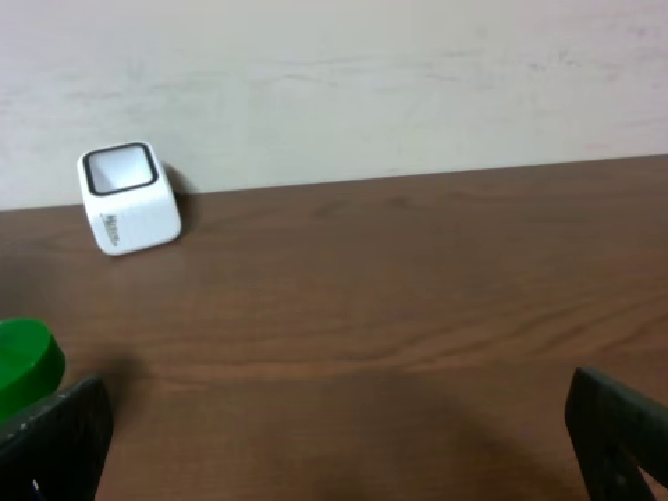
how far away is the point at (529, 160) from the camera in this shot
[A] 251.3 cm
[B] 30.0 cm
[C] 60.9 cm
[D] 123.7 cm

C

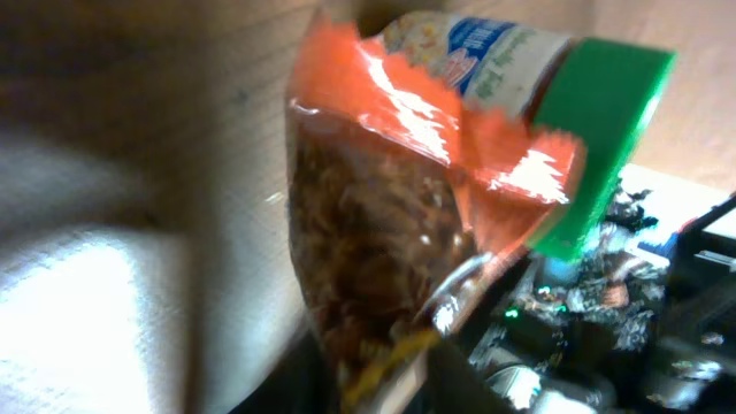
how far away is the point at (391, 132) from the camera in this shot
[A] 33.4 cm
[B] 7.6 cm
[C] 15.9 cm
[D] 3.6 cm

B

